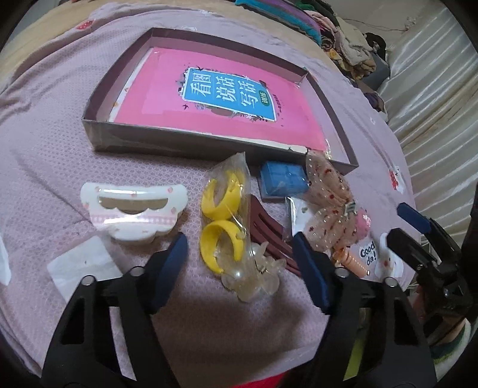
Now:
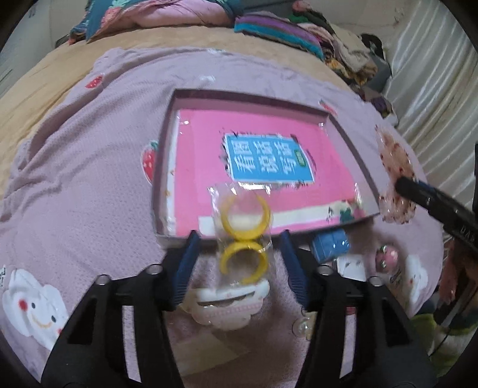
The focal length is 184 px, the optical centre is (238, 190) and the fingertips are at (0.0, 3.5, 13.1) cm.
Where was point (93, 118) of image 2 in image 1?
[74, 49]
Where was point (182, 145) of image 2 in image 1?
[144, 70]
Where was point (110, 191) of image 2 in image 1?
[67, 102]
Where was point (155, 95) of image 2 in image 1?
[134, 34]
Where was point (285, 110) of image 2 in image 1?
[259, 60]
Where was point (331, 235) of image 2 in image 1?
[284, 166]
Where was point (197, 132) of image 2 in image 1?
[163, 62]
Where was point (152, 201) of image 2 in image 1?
[92, 93]
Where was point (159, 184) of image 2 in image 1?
[106, 89]
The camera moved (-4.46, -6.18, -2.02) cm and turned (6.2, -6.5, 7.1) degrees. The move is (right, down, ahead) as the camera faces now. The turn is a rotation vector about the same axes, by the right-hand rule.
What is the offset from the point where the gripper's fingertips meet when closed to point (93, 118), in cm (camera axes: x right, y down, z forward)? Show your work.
In image 1: (74, 49)
Lens distortion: too large to triangulate
Estimated depth ≈ 19.8 cm
Right of the camera ≈ -21.8 cm
Down from the camera ≈ -10.9 cm
From the fingertips = (right, down, depth) - fingertips = (-21.8, -10.9, 19.8) - (0.0, 3.5, 13.1) = (-21.8, -14.4, 6.7) cm
Would closing now pinch that exact spot? no
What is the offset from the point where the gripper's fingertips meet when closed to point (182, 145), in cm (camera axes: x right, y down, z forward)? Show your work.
In image 1: (144, 70)
Lens distortion: too large to triangulate
Estimated depth ≈ 22.9 cm
Right of the camera ≈ -7.4 cm
Down from the camera ≈ -5.9 cm
From the fingertips = (right, down, depth) - fingertips = (-7.4, -5.9, 22.9) - (0.0, 3.5, 13.1) = (-7.4, -9.4, 9.8) cm
Would closing now pinch that exact spot? no
